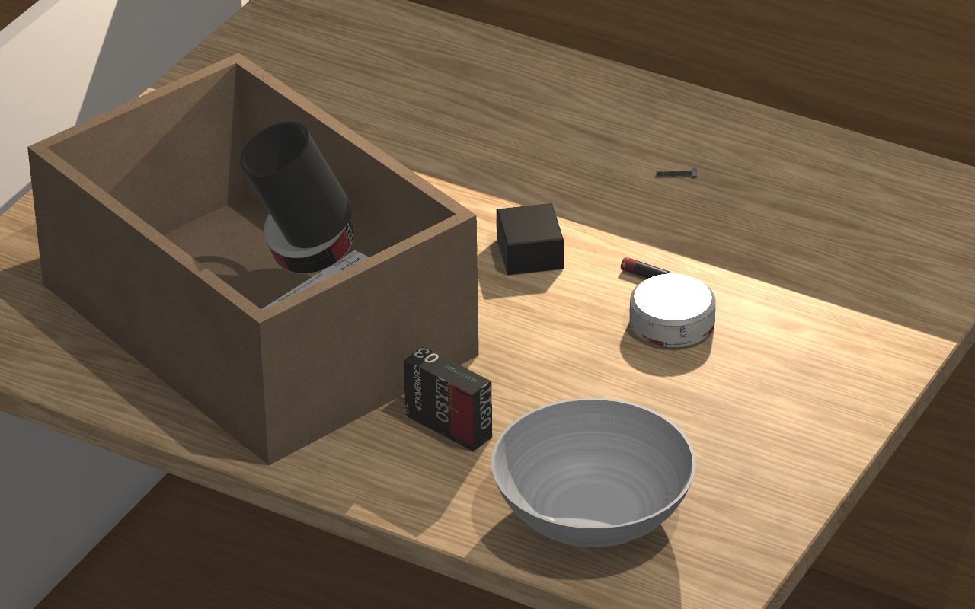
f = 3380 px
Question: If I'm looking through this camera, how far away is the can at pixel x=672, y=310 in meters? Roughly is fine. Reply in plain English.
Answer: The can at pixel x=672, y=310 appears at a camera distance of 3.3 meters.

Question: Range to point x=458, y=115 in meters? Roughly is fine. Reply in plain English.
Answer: The estimated depth of point x=458, y=115 from the camera is 3.7 meters.

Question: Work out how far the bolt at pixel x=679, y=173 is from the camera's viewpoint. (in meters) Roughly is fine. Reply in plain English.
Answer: The distance from the camera to the bolt at pixel x=679, y=173 is 3.6 meters.

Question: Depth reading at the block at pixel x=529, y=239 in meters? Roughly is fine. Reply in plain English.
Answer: Seen from the camera, the block at pixel x=529, y=239 lies at a depth of 3.4 meters.

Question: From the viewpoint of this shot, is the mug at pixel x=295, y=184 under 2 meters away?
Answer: no

